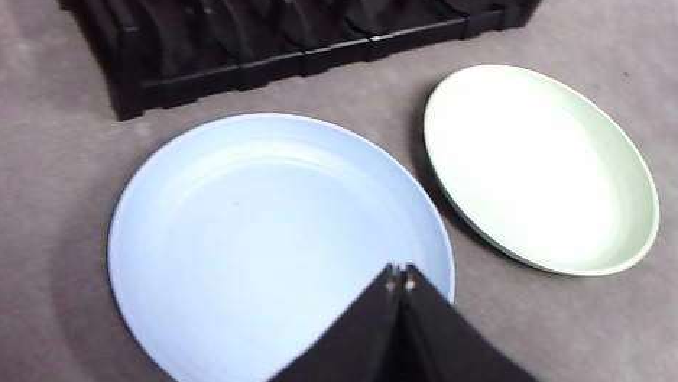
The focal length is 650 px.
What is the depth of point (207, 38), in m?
0.422
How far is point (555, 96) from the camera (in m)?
0.574
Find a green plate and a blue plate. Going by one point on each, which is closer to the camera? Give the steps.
Green plate: at (531, 161), depth ≈ 53.1 cm
Blue plate: at (252, 229), depth ≈ 40.6 cm
Depths: 40.6 < 53.1
Answer: blue plate
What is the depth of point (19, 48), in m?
0.426
